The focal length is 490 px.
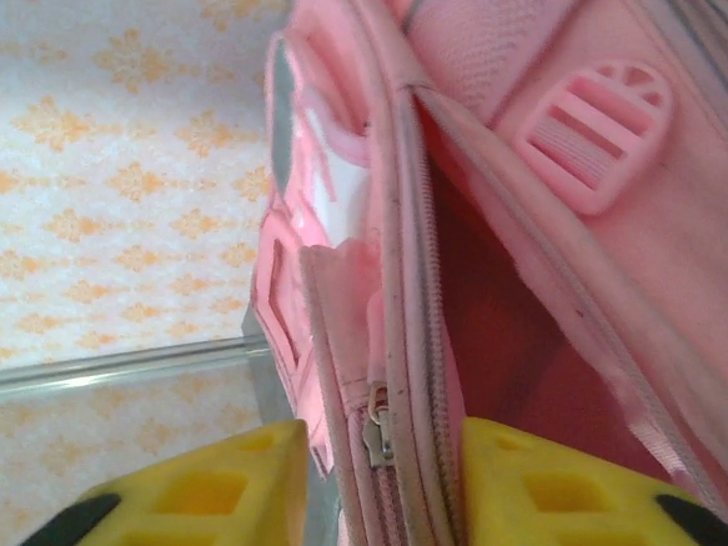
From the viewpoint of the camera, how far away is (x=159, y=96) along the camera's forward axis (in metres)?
0.422

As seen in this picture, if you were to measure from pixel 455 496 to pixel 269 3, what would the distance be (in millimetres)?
396

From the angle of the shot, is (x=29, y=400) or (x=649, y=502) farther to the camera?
(x=29, y=400)

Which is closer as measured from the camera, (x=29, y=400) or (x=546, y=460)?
(x=546, y=460)

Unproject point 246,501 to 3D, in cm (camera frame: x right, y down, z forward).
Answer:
(-1.5, 3.0, 6.5)

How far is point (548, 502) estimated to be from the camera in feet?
0.237

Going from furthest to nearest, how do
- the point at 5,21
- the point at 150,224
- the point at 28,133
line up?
1. the point at 150,224
2. the point at 28,133
3. the point at 5,21

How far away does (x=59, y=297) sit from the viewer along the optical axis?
0.636 metres

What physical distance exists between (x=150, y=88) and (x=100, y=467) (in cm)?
59.7

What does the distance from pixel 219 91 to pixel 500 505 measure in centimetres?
44.1

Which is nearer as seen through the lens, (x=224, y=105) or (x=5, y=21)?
(x=5, y=21)

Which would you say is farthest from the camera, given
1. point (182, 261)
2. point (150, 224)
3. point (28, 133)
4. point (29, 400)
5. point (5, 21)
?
point (29, 400)

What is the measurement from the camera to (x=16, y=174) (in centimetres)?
45.0

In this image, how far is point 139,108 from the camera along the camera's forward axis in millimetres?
426

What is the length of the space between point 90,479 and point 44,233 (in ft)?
1.337

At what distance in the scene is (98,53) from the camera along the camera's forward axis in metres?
0.374

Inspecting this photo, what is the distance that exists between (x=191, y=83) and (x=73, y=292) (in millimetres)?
365

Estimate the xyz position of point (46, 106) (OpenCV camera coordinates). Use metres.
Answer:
(-0.258, -0.136, 0.401)

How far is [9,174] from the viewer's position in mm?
448

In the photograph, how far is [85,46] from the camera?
367 millimetres

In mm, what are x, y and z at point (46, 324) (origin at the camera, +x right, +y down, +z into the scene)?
(-431, 69, 678)

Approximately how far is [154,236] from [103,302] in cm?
16.4

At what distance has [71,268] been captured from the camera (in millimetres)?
590
